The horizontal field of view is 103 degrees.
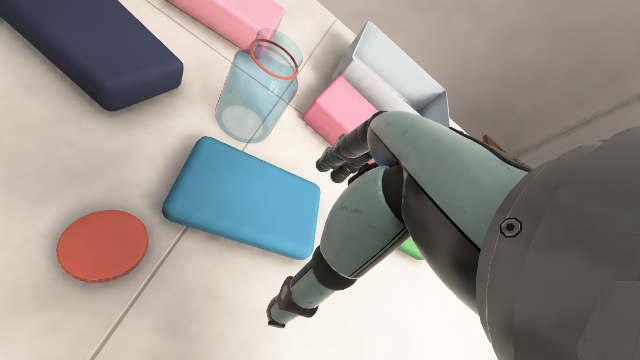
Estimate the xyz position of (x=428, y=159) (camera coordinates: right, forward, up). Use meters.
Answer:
(0.033, 0.078, 0.006)

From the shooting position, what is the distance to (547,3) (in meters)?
1.67

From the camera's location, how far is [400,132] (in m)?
0.10

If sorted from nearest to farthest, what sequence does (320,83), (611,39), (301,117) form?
(301,117)
(320,83)
(611,39)

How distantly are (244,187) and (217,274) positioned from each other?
0.348 ft

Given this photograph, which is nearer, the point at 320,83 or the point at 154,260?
the point at 154,260

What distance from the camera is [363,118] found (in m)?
0.50

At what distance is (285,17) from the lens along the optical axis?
636 mm

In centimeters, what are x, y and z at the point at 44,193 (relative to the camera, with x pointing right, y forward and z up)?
(-26.5, 24.5, -1.3)

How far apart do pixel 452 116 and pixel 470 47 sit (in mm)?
615

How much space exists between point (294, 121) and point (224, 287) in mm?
307

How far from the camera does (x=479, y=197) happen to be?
60 millimetres

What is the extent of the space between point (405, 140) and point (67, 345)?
0.31 metres

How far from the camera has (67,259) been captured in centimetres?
22.0

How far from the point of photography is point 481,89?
2162mm

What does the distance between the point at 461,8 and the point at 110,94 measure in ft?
7.43

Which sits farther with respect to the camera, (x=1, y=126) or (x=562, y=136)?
(x=562, y=136)

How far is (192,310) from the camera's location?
0.27 metres

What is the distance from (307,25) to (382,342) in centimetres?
72.8

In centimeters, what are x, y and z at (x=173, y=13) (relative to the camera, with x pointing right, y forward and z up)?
(-25.4, 44.0, 28.8)

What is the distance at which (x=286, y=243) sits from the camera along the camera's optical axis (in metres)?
0.32

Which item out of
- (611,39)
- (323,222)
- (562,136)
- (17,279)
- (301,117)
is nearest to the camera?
(17,279)
